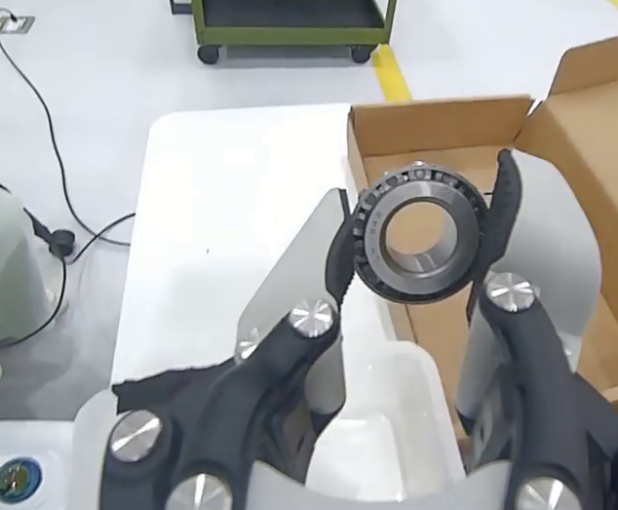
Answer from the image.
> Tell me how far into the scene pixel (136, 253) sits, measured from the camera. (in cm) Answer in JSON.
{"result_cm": 45}
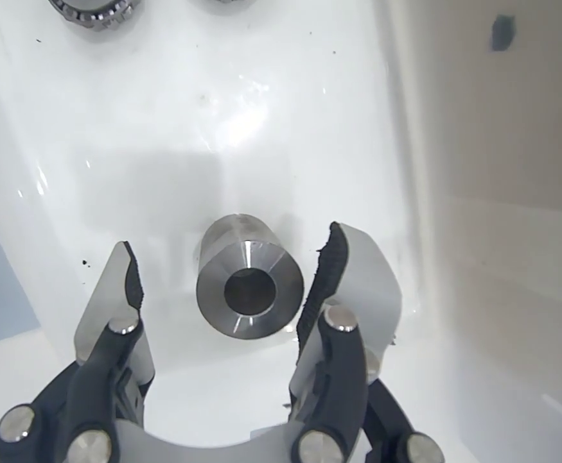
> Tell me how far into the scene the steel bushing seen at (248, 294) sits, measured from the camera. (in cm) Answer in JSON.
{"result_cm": 10}
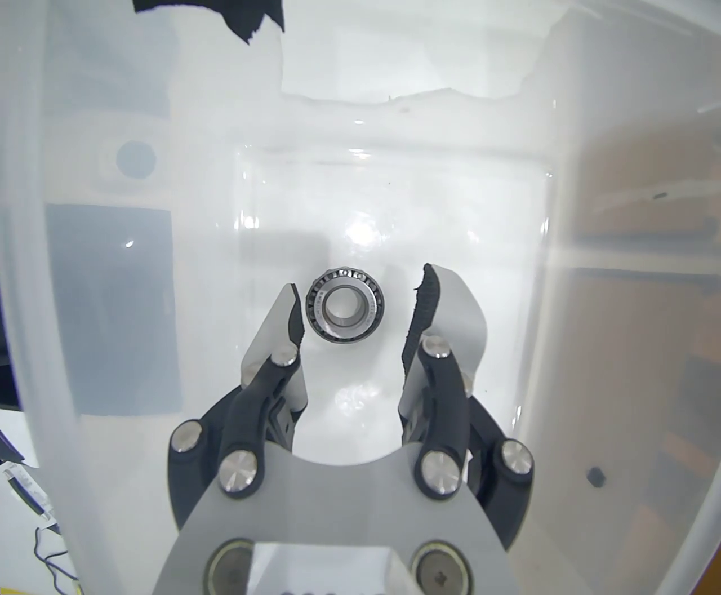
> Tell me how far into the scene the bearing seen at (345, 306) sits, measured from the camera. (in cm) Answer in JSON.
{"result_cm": 14}
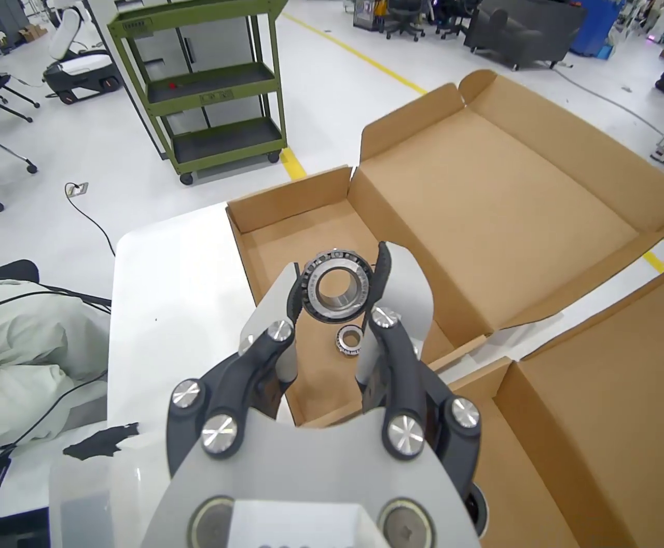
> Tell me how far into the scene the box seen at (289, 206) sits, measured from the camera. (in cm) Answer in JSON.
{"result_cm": 41}
